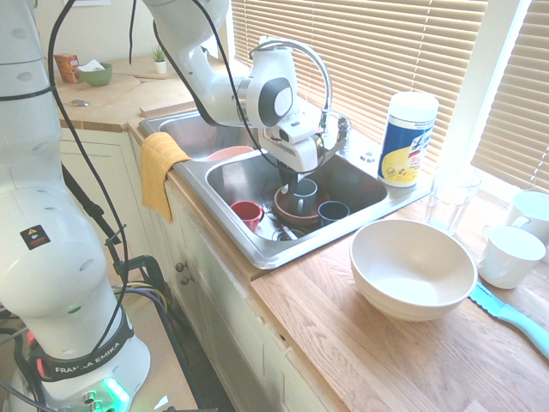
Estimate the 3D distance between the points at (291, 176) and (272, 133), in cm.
13.1
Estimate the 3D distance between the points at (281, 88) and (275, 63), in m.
0.057
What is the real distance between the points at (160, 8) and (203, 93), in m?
0.216
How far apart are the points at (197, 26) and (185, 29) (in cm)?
1.8
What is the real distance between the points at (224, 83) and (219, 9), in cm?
19.9
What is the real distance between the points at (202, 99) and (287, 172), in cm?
27.0
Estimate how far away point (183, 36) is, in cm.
46.1
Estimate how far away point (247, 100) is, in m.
0.606
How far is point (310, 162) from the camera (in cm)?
72.4
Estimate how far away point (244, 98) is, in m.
0.608
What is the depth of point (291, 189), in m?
0.849
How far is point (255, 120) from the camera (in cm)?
62.1
